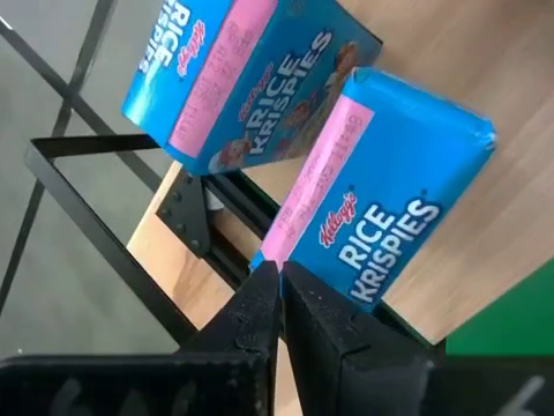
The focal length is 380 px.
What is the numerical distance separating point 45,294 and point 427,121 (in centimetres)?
233.1

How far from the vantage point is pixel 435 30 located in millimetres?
196

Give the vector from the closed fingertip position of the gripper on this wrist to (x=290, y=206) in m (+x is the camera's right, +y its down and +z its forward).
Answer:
(0.003, -0.021, 0.003)

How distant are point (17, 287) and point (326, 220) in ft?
8.311

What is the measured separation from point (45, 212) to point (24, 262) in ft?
1.373

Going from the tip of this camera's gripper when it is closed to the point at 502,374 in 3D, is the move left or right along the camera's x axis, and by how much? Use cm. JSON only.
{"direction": "right", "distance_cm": 2.1}

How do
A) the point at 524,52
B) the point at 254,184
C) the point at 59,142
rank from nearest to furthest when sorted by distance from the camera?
the point at 59,142
the point at 524,52
the point at 254,184

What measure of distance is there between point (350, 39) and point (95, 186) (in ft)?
5.372

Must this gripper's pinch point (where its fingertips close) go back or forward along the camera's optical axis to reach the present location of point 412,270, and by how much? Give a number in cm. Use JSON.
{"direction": "forward", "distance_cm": 11.3}

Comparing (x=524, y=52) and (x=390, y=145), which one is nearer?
(x=390, y=145)

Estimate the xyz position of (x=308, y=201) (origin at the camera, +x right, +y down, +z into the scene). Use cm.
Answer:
(0.9, -0.2, 10.9)

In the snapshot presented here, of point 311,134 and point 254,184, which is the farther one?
point 254,184

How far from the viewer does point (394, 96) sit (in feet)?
0.319

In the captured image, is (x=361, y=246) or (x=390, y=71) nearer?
(x=361, y=246)

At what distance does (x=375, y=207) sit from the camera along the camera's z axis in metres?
0.103

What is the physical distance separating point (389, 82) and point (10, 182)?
7.546 feet

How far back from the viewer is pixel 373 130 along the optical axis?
99 millimetres

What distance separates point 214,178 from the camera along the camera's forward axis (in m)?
0.304

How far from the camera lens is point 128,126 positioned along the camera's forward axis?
1.446 metres

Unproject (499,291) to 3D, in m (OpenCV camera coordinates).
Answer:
(0.118, 0.045, 0.208)

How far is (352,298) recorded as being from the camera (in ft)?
0.361

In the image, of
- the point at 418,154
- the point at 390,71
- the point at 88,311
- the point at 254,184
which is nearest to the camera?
the point at 418,154

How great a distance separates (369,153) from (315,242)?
29 mm

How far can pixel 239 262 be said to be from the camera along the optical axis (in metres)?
0.314

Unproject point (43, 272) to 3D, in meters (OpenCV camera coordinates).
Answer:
(-1.265, 0.347, 1.912)

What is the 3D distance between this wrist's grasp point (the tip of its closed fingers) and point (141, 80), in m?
0.081

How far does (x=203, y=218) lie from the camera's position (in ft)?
1.018
